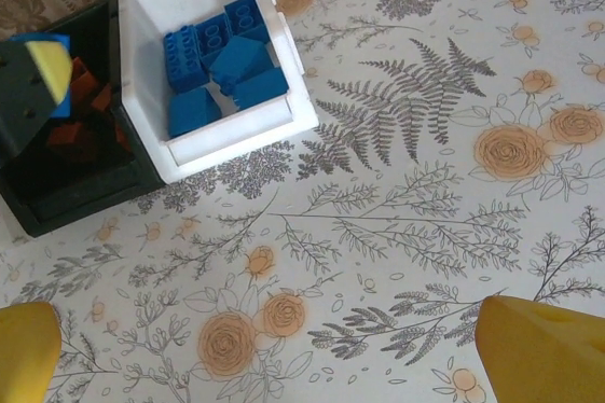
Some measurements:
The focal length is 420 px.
**Suppose the image is mirrored across its horizontal midline. Is the lego located at (193, 108) then left or right of centre?**
left

**Sharing only one half of the picture, left or right, which half would mostly show the lego located at (193, 108)?**
left

**Suppose a robot drags the black container located at (50, 193) a little to the left. Relative to the image, is that toward the centre or away from the centre?**
away from the centre

